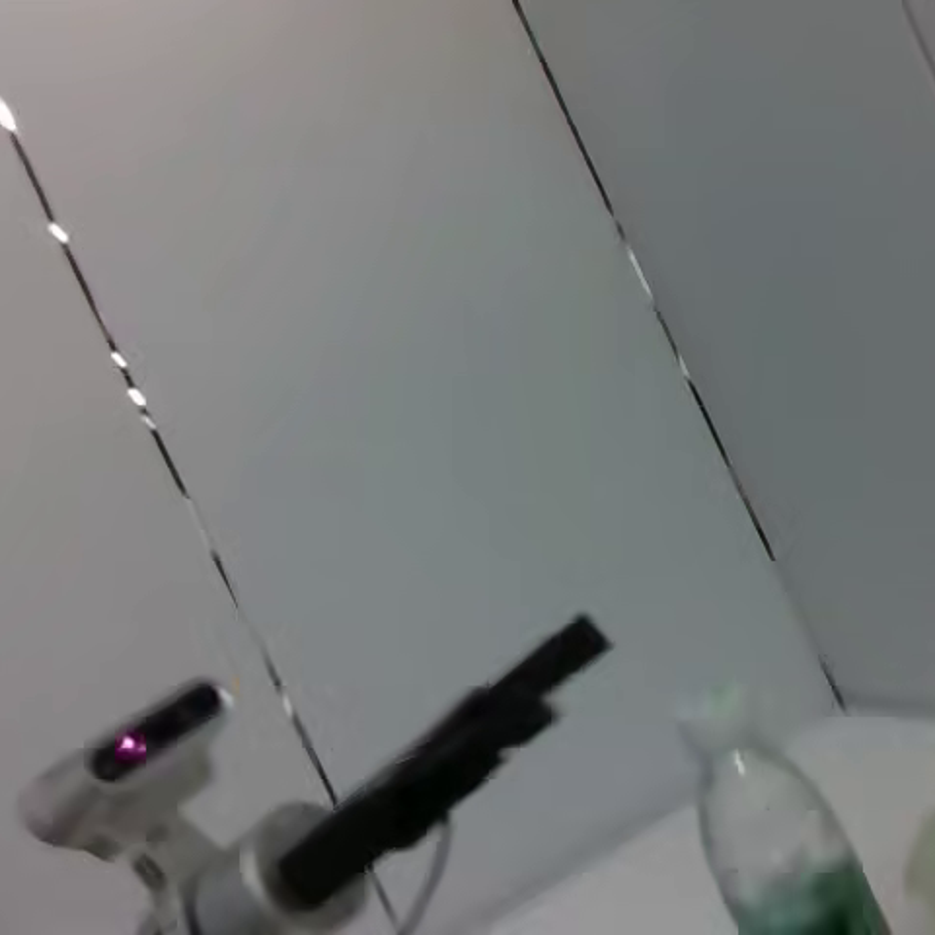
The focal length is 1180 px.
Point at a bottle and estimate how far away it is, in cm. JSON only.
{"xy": [770, 840], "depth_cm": 48.4}
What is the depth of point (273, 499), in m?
0.86
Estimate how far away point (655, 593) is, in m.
0.96
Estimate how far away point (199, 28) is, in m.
0.89
